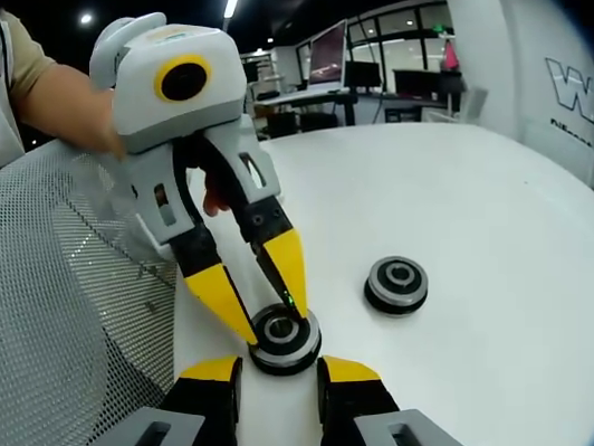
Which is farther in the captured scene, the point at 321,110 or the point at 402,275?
the point at 321,110

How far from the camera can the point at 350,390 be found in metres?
0.07

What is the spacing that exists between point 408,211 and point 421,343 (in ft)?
0.52

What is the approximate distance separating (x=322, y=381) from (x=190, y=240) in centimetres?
9.1

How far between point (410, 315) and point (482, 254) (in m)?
0.11

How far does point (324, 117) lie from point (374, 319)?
99.01 inches

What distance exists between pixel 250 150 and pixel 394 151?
0.38 m

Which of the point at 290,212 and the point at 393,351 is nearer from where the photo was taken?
the point at 393,351

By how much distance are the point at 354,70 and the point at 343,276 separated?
8.726 ft

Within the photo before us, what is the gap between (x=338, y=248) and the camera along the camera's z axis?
20.3cm

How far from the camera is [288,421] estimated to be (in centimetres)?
9.1

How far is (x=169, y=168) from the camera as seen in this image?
0.12 metres

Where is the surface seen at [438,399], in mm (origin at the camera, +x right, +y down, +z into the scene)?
(82, 95, 86)

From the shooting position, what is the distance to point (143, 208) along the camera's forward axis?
0.11m

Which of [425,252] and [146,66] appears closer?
[146,66]

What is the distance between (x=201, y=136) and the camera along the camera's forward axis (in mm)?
129

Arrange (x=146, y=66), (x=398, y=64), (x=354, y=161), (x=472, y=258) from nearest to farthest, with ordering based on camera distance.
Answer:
1. (x=146, y=66)
2. (x=472, y=258)
3. (x=354, y=161)
4. (x=398, y=64)

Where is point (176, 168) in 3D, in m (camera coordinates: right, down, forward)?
(-0.070, -0.033, 0.124)

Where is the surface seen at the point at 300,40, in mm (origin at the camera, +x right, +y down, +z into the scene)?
(153, -3635, 3685)

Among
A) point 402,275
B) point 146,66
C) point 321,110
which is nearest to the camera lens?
point 146,66

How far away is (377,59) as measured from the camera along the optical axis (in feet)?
10.26

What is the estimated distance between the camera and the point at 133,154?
0.11 meters

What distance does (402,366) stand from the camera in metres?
0.11
